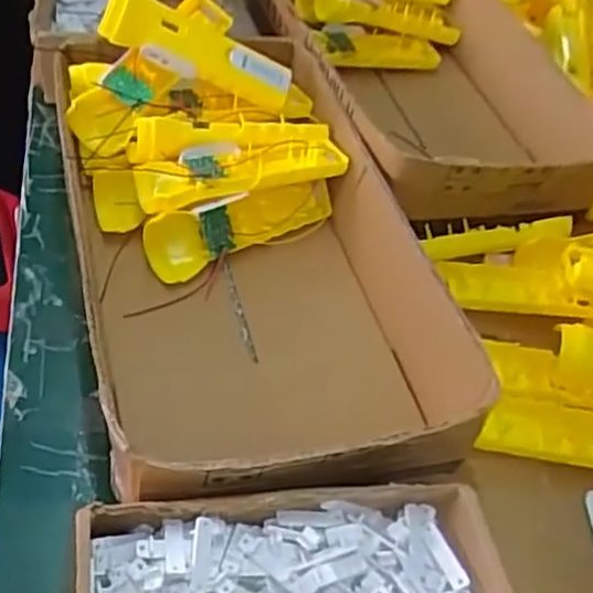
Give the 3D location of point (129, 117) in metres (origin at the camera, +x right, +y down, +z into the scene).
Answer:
(-0.132, -0.140, 0.567)

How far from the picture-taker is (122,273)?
547mm

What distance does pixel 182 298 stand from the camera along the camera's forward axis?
0.538m

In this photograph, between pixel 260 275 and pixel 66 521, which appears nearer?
pixel 66 521

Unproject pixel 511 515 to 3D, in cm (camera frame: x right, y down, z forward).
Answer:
(13.7, 14.1, 48.2)

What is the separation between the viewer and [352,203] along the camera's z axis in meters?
0.591

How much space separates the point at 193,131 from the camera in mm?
565

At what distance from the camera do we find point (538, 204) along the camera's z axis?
2.052ft

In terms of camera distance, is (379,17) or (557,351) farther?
(379,17)

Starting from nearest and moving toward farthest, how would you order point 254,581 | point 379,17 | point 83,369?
1. point 254,581
2. point 83,369
3. point 379,17

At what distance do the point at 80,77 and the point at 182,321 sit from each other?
0.236m

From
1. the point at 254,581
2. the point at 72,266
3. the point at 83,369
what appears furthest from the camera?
the point at 72,266

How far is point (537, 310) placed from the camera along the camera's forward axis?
0.572 meters

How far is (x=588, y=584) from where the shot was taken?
453 mm

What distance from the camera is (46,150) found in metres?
0.629

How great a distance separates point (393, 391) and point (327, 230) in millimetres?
157

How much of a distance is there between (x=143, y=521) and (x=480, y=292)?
1.077ft

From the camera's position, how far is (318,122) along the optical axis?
0.633 m

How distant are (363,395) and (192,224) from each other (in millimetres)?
179

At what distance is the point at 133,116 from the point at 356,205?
0.619ft

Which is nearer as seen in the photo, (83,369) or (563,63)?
(83,369)

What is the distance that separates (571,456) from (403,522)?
6.28 inches

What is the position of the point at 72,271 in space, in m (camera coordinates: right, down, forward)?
(-0.173, -0.020, 0.545)
